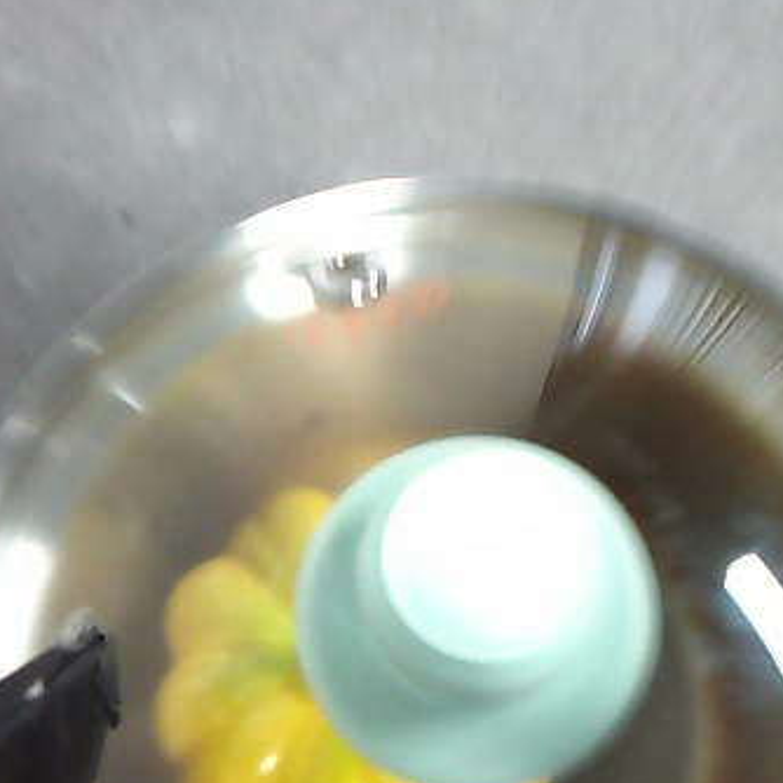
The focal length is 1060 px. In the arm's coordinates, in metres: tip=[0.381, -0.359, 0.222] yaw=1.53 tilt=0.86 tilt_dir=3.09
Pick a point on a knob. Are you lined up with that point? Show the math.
Knob: at (477, 613)
Where the gripper would land if it went straight down: (490, 664)
Offset right in the picture: about -0.001 m
Offset up in the picture: about 0.005 m
Picture right, in the arm's axes = (cos(yaw), sin(yaw)) = (cos(1.53), sin(1.53)) = (0.041, 0.999)
Picture up, in the arm's axes = (-sin(yaw), cos(yaw)) = (-0.999, 0.041)
Move = offset right * picture right + offset up * picture up = -0.001 * (0.041, 0.999) + 0.005 * (-0.999, 0.041) = (-0.005, -0.001) m
New position = tip + move = (0.381, -0.359) + (-0.005, -0.001) = (0.376, -0.360) m
Distance to move = sqrt((-0.005)^2 + (-0.001)^2) = 0.005 m
Lined up (within 0.02 m)? 0.005 < 0.02, so yes
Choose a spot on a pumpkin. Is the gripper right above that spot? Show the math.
Pumpkin: at (266, 777)
Where the gripper would land if it went straight down: (490, 664)
Offset right in the picture: about -0.039 m
Offset up in the picture: about -0.001 m
Picture right, in the arm's axes = (cos(yaw), sin(yaw)) = (cos(1.53), sin(1.53)) = (0.041, 0.999)
Picture up, in the arm's axes = (-sin(yaw), cos(yaw)) = (-0.999, 0.041)
Move = offset right * picture right + offset up * picture up = -0.039 * (0.041, 0.999) + (-0.001) * (-0.999, 0.041) = (-0.001, -0.039) m
New position = tip + move = (0.381, -0.359) + (-0.001, -0.039) = (0.380, -0.398) m
Distance to move = sqrt((-0.001)^2 + (-0.039)^2) = 0.039 m
Lined up (within 0.02 m)? 0.039 >= 0.02, so no
